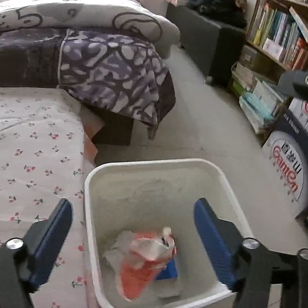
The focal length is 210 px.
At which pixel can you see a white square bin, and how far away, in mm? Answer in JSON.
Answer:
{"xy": [97, 192], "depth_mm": 312}

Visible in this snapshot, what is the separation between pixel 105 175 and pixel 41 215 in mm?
114

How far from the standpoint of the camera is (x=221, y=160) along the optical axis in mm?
769

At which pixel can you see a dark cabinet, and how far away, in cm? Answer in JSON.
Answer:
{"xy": [206, 32], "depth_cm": 112.1}

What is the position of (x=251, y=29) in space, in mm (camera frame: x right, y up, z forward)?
(551, 670, 912)

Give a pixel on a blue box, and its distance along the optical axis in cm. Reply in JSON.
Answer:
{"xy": [170, 269], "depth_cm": 42.5}

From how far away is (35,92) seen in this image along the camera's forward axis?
40.6 centimetres

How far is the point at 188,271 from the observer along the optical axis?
1.398ft

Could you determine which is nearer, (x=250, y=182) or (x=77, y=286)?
(x=77, y=286)

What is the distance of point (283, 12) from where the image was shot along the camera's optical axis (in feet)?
2.290

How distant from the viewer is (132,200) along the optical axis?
0.375m

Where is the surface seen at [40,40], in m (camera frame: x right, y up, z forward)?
(-0.283, 0.292, 0.422)

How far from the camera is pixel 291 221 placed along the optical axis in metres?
0.624

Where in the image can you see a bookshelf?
[291,1]

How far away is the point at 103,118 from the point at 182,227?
15.01 inches

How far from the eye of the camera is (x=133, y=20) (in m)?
0.510

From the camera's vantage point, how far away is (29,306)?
0.041m

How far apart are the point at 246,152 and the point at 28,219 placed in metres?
0.834

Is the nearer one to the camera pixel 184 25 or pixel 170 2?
pixel 184 25

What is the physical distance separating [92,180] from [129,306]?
1.011 feet

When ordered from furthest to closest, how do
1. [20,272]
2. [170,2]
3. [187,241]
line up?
[170,2], [187,241], [20,272]
